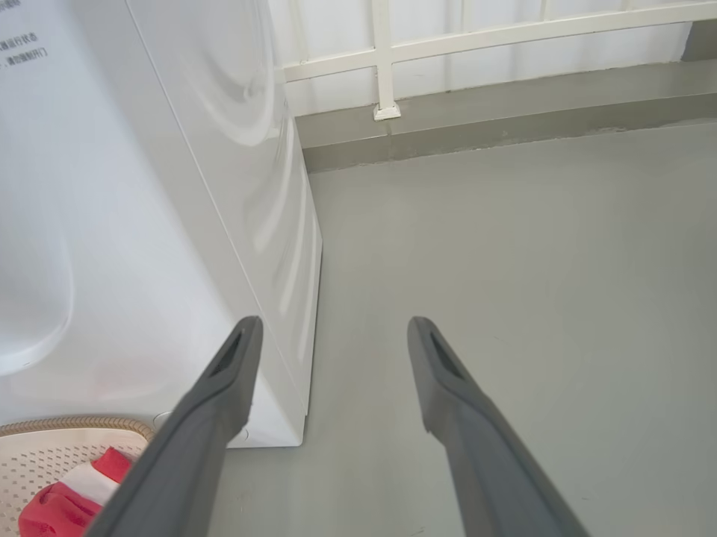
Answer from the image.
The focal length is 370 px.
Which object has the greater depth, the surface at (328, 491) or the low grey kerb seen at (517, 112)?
I'd go with the low grey kerb seen at (517, 112).
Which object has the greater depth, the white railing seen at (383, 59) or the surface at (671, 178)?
I'd go with the white railing seen at (383, 59).
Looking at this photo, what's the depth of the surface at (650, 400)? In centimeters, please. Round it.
46 cm.
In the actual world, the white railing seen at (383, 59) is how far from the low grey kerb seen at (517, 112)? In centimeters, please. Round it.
They're about 36 cm apart.
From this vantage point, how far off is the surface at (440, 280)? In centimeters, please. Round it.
Depth: 65 cm.
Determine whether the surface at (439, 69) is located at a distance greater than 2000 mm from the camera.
No
